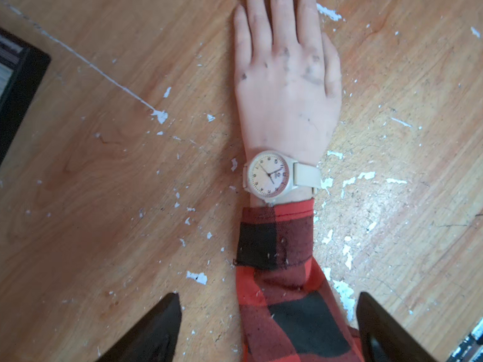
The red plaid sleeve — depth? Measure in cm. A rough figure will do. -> 14
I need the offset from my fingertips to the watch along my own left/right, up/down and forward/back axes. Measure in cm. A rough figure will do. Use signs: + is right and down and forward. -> (1, -3, 7)
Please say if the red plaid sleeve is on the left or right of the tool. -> right
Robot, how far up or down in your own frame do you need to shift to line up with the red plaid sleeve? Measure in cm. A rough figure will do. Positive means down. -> 6
